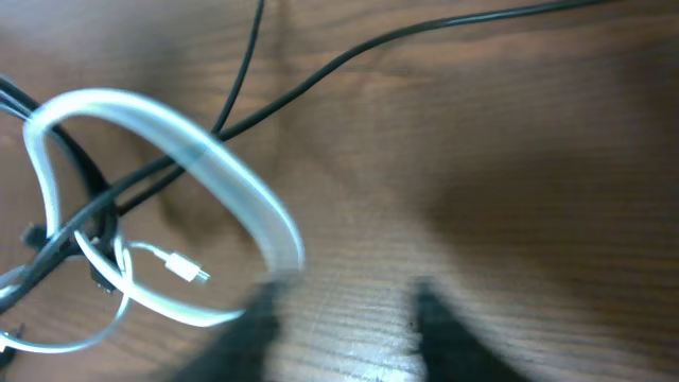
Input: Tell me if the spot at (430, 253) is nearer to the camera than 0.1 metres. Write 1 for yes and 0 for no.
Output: 0
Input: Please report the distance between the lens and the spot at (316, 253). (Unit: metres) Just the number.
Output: 0.198
